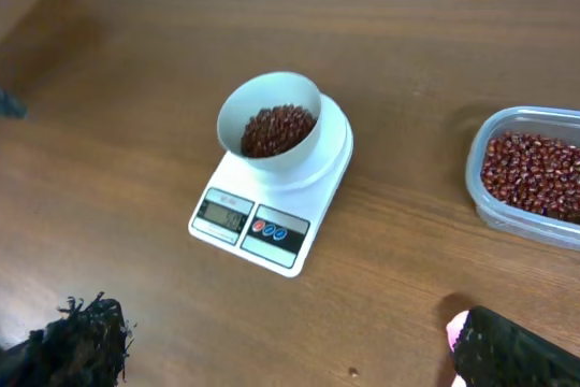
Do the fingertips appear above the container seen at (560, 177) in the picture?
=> no
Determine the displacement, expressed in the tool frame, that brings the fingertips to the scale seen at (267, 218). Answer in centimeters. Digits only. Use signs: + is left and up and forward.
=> (3.4, -11.9, 27.5)
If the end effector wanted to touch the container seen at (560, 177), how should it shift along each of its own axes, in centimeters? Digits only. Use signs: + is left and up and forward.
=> (-24.2, -4.9, 22.6)
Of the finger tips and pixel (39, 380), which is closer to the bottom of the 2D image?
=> pixel (39, 380)
